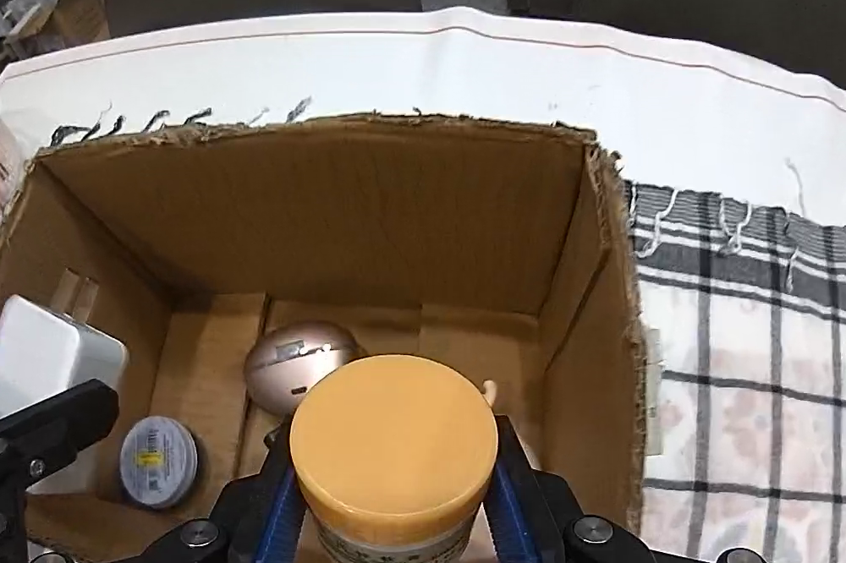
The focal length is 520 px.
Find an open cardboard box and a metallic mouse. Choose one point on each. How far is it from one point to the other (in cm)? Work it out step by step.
Open cardboard box: pixel (317, 191), depth ≈ 19.6 cm
Metallic mouse: pixel (300, 364), depth ≈ 25.4 cm
Offset across the image ≈ 7.6 cm
Depth offset = 25.4 − 19.6 = 5.8 cm
Total distance = √(offset across the image² + depth offset²) = √(7.6² + 5.8²) = 9.6 cm
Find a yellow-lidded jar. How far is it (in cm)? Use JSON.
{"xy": [395, 461], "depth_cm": 9.4}
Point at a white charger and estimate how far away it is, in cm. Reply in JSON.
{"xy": [42, 364], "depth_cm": 12.9}
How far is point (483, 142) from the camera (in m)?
0.158
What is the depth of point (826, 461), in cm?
21.7
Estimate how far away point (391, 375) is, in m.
0.109
